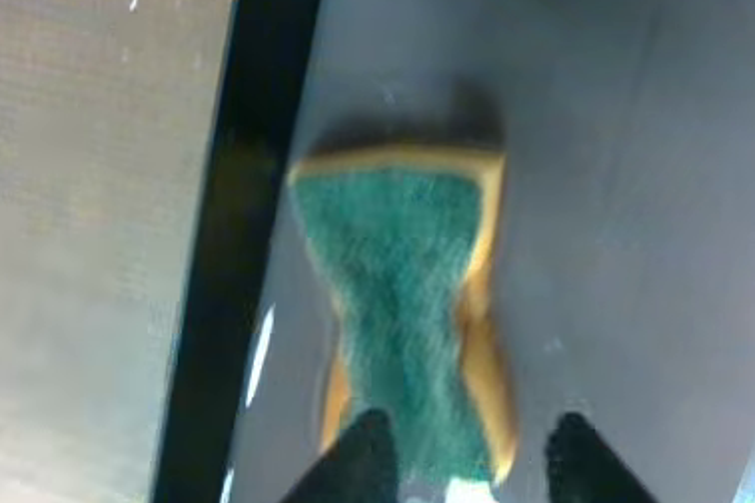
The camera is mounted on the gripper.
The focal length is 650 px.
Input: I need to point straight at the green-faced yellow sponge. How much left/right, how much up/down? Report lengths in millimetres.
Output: left 19 mm, up 4 mm
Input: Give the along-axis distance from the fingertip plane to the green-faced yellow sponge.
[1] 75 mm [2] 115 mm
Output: [1]
